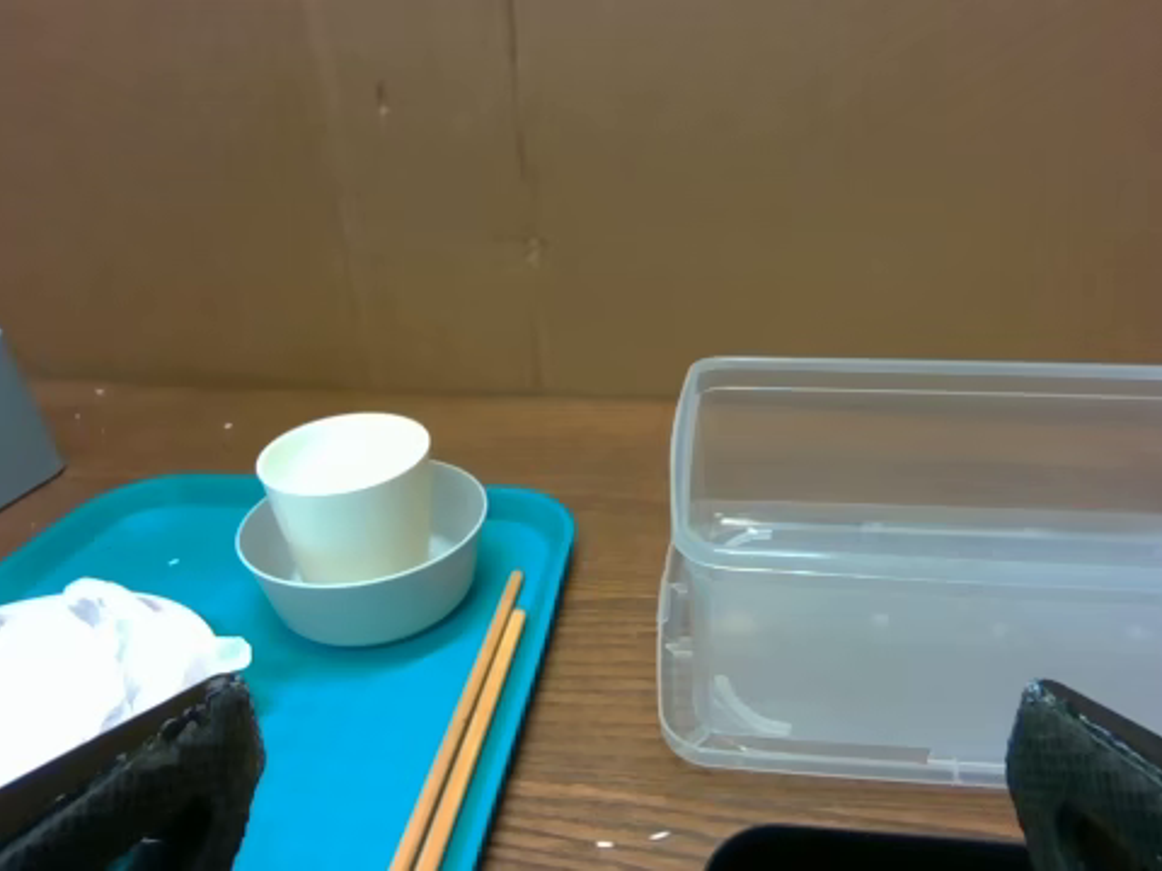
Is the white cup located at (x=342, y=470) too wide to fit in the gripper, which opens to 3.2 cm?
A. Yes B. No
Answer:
A
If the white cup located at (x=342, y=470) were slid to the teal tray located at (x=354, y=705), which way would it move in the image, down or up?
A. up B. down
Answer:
B
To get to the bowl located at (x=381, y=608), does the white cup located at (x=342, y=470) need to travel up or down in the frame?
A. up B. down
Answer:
B
